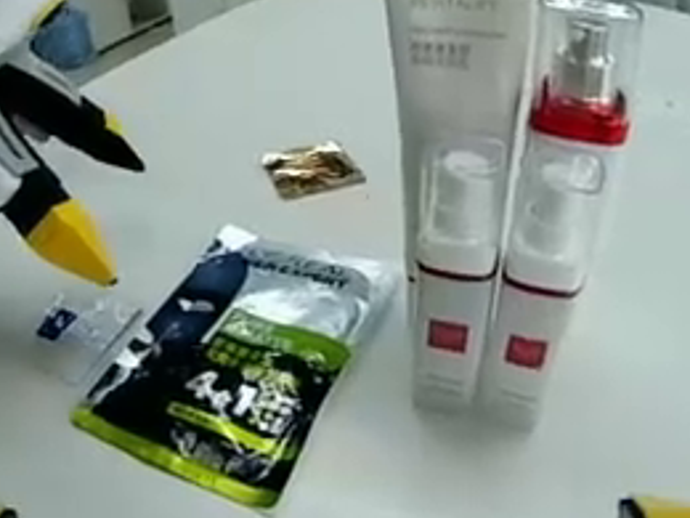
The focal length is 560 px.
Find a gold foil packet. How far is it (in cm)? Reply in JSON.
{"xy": [314, 171], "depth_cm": 41.3}
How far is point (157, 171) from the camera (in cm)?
44.0
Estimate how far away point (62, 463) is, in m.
0.228
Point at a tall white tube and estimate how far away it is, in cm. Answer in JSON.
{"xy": [452, 51], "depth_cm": 18.8}
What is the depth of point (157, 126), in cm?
51.7
